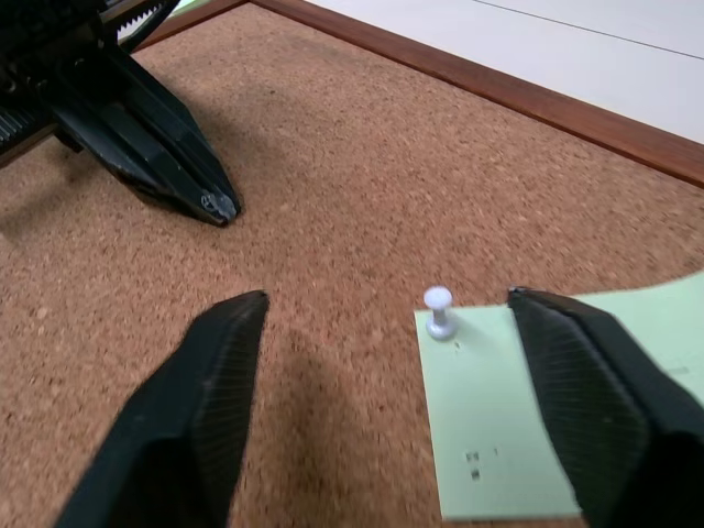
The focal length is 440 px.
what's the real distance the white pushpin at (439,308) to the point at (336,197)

64 mm

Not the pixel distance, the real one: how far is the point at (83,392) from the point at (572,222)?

149 mm

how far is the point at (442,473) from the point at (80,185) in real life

171 mm

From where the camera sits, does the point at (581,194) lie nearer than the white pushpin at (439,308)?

nope

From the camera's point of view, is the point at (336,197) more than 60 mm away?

yep

